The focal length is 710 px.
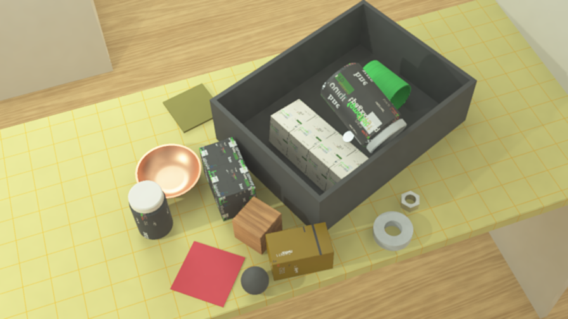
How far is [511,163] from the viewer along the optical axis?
135.7cm

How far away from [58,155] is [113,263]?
10.93 inches

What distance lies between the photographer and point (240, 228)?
122.9 centimetres

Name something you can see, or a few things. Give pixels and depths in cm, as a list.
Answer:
- box [227, 176]: 126.0 cm
- block [256, 224]: 122.3 cm
- nut [411, 197]: 130.9 cm
- tile [190, 107]: 145.0 cm

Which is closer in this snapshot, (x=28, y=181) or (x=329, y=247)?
(x=329, y=247)

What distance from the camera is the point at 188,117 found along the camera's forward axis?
143.6 centimetres

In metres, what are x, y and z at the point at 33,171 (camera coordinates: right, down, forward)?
(-0.485, 0.024, 1.374)

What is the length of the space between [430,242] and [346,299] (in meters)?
0.689

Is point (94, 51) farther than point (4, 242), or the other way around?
point (94, 51)

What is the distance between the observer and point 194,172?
134.8cm

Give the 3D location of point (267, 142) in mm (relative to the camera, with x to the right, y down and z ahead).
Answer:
(-33, -33, 1397)

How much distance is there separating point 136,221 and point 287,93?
16.85 inches

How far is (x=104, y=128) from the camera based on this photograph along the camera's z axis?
1.431 m

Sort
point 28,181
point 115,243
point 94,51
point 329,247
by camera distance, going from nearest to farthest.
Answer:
point 329,247, point 115,243, point 28,181, point 94,51

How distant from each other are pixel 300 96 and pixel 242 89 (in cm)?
16.2

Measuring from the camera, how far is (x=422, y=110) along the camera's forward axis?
1.434 m

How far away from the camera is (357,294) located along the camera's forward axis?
1.914 m

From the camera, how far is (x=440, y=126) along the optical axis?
1.342 m
